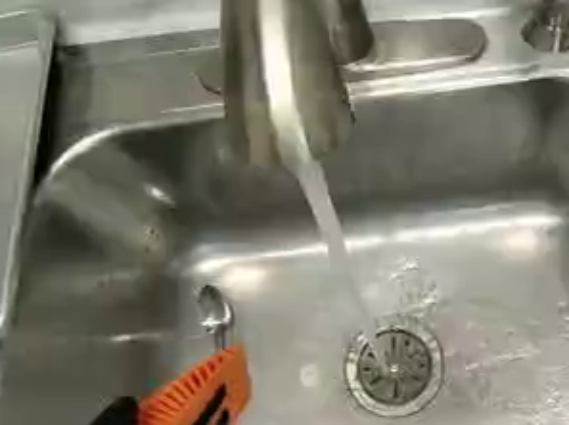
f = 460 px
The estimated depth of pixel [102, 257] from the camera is 19 in.
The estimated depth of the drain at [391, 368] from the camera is 20 in.
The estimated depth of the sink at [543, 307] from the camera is 18 in.
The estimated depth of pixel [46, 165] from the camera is 18 in.
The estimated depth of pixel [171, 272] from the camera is 23 in.
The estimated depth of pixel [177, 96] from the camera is 18 in.
